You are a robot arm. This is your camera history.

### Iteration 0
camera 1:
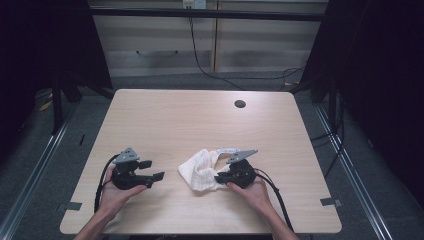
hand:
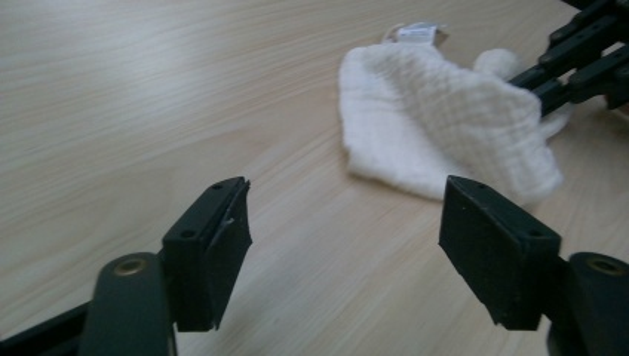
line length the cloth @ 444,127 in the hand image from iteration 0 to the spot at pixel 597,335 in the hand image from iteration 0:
173mm
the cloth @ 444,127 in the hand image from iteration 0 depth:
208mm

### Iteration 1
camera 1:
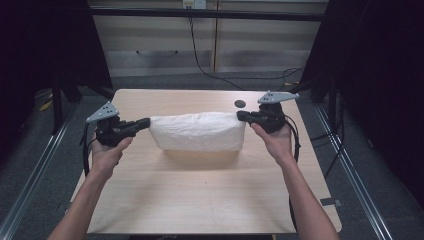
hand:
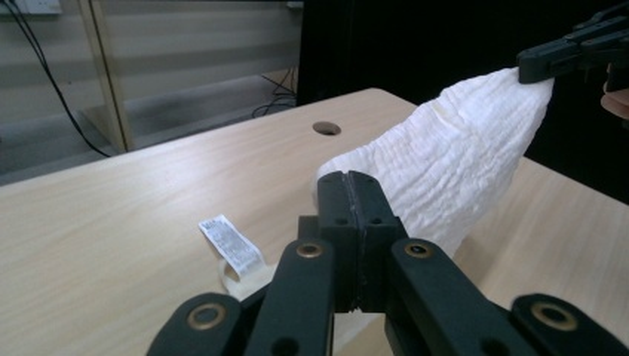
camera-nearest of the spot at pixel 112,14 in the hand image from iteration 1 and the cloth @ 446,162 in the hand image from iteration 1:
the cloth @ 446,162 in the hand image from iteration 1
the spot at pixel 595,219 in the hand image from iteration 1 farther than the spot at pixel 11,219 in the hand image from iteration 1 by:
140mm
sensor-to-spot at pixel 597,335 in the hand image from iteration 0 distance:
50mm
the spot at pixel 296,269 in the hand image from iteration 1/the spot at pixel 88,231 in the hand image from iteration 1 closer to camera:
the spot at pixel 296,269 in the hand image from iteration 1
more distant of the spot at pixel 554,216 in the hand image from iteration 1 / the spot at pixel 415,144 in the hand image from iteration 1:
the spot at pixel 554,216 in the hand image from iteration 1
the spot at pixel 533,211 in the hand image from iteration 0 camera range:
203mm
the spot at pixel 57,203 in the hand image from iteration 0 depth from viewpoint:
147mm
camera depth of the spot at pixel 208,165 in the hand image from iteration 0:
175mm
